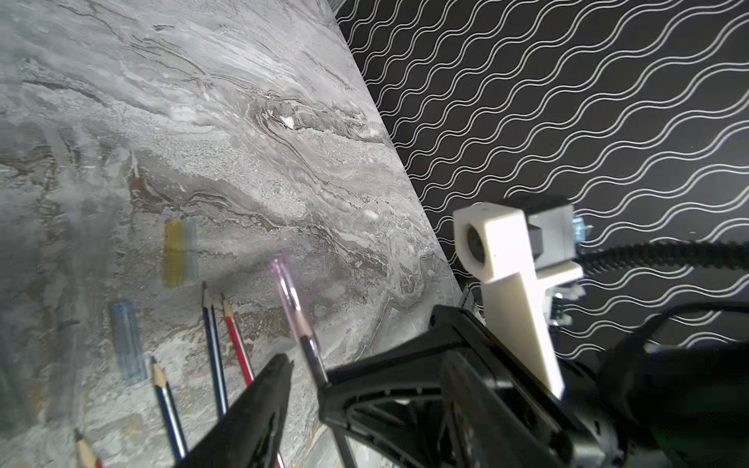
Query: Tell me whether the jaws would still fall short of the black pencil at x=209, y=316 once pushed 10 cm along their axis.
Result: No
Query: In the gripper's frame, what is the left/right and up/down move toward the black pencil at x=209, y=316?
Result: 121 mm left / 62 mm down
